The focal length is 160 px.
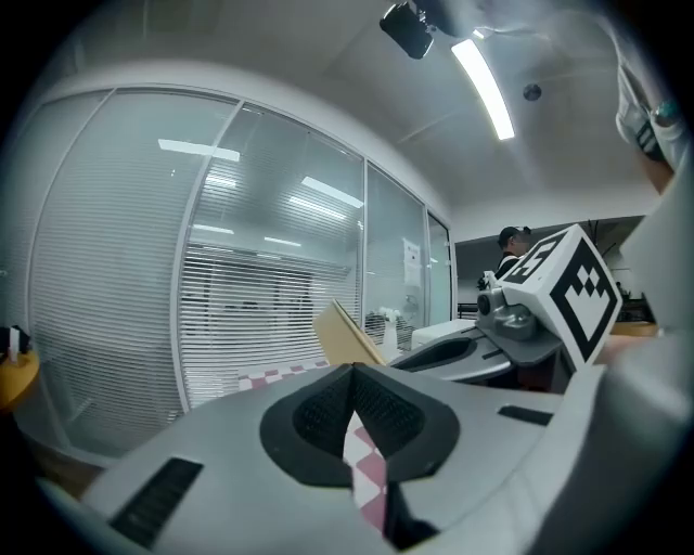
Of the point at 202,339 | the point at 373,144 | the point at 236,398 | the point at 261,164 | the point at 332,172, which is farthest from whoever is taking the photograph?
the point at 373,144

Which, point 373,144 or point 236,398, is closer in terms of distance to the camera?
point 236,398

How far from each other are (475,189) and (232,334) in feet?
11.598

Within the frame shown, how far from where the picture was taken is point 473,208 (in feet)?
7.211

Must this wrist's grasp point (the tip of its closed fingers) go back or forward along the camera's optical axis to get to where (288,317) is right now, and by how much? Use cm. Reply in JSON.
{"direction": "forward", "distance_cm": 71.9}

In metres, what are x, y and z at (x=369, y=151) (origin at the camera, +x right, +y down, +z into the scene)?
(0.195, -1.242, 1.336)

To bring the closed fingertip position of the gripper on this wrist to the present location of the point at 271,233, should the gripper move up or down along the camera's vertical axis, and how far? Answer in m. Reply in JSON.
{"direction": "up", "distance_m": 0.298}

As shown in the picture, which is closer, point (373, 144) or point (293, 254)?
point (293, 254)

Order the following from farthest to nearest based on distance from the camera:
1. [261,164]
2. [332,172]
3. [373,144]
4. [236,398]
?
[373,144] → [332,172] → [261,164] → [236,398]

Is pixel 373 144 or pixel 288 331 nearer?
pixel 288 331

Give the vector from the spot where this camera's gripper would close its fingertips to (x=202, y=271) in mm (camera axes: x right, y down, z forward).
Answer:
(-668, -91, 483)

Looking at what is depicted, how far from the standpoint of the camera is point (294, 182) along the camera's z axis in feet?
2.905

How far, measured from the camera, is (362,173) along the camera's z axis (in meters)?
1.242

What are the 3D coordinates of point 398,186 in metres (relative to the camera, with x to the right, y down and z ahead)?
(0.527, -0.991, 1.571)

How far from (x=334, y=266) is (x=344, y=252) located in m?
0.127

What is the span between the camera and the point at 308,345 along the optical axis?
2.868ft

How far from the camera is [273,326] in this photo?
2.549 ft

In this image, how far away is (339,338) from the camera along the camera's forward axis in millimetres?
171

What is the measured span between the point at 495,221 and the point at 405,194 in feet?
5.435

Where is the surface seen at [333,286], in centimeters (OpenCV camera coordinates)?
(-9.7, 4.4, 101.6)

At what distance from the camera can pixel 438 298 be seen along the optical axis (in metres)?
2.017

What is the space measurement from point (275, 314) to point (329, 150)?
1223 mm

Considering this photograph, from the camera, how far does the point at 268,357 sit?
736 mm

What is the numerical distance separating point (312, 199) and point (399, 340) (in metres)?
1.345

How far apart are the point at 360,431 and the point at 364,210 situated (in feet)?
4.204

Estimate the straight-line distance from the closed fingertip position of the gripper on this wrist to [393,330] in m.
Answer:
0.882

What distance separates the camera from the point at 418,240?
1709 millimetres
